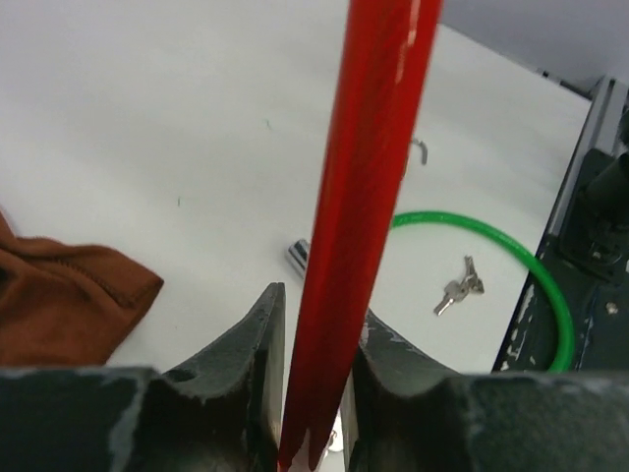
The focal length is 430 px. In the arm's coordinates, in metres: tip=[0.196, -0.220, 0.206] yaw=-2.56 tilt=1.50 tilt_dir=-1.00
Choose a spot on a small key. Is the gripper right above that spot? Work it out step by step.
Small key: pixel (456, 290)
Spot straight below the gripper: (275, 417)
Gap right in the image ~ 0.159 m
Gap up in the image ~ 0.113 m
Image right, in the arm's axes = (cos(yaw), sin(yaw)) = (cos(-2.56), sin(-2.56)) = (-0.836, -0.549)
Image up, in the arm's axes = (-sin(yaw), cos(yaw)) = (0.549, -0.836)
Move = gap right * image right + gap up * image up = 0.159 * (-0.836, -0.549) + 0.113 * (0.549, -0.836) = (-0.071, -0.182) m
New position = tip + move = (0.196, -0.220) + (-0.071, -0.182) = (0.125, -0.402) m
Distance to move = sqrt((-0.071)**2 + (-0.182)**2) = 0.195 m
Lined up (within 0.02 m)? 0.195 >= 0.02, so no
